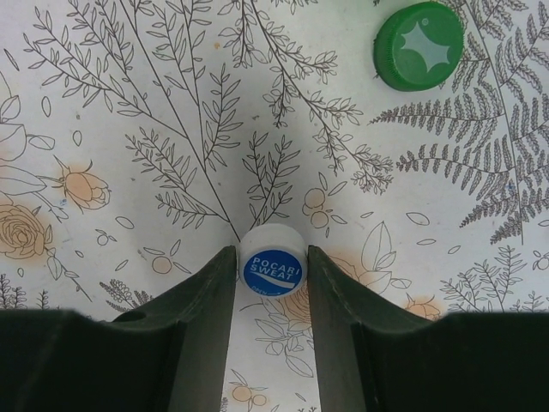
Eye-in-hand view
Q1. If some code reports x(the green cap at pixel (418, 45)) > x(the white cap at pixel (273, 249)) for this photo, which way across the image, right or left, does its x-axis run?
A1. right

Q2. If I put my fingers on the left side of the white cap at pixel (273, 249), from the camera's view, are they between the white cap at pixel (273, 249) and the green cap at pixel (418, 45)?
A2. no

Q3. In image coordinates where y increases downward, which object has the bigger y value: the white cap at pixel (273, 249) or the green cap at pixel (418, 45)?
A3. the white cap

